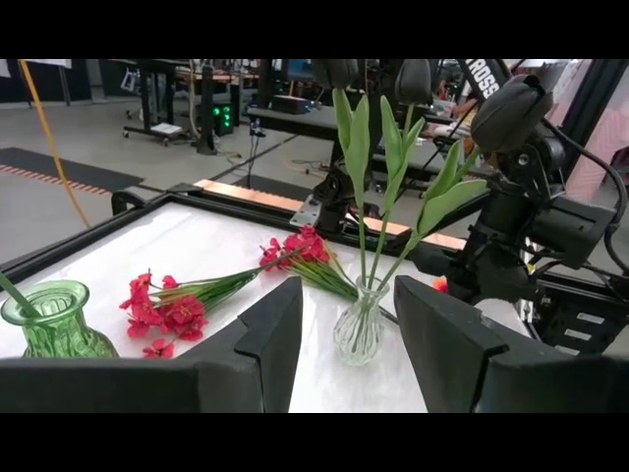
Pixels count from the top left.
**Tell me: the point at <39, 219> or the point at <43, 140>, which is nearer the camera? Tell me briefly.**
The nearer one is the point at <39, 219>.

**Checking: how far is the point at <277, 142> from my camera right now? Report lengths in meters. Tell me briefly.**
The depth is 4.94 m.

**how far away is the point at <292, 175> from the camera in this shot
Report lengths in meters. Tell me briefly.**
Roughly 3.79 m from the viewpoint.

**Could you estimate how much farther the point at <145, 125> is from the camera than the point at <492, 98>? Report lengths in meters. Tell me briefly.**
About 3.96 m.

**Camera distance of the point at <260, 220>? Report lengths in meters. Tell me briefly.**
Approximately 0.69 m.

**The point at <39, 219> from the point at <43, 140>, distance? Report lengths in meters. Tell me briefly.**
Somewhere around 2.05 m.

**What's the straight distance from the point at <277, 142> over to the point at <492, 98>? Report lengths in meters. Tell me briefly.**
Close to 5.00 m.

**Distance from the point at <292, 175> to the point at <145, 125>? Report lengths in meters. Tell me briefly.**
Roughly 2.13 m.

